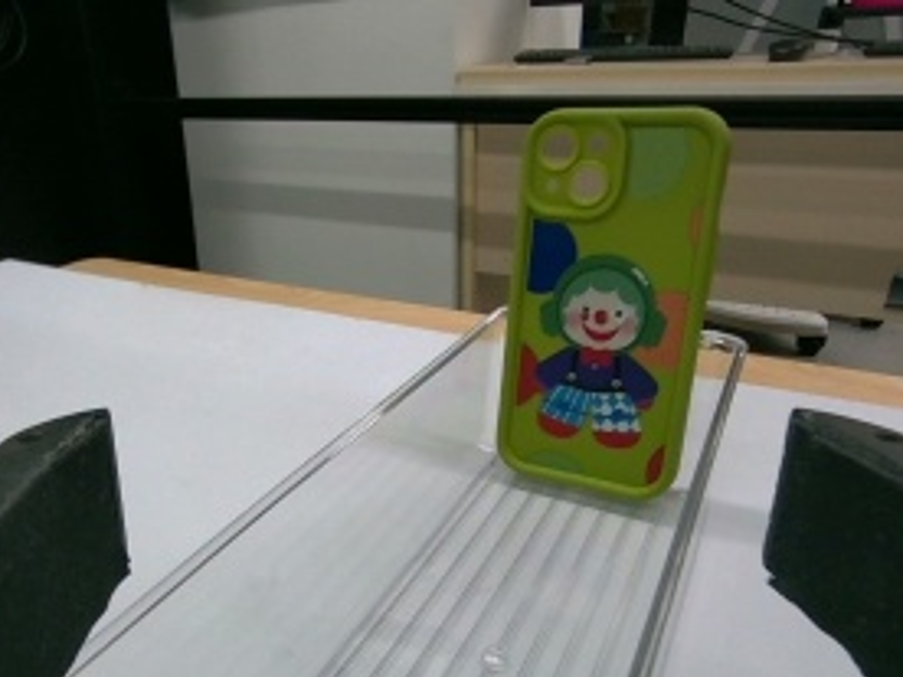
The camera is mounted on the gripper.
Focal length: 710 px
longest extent of the phone case located at (619,188) (inches): 6
the phone case located at (619,188) camera range (inches): 10
the phone case located at (619,188) span across (inches): 3
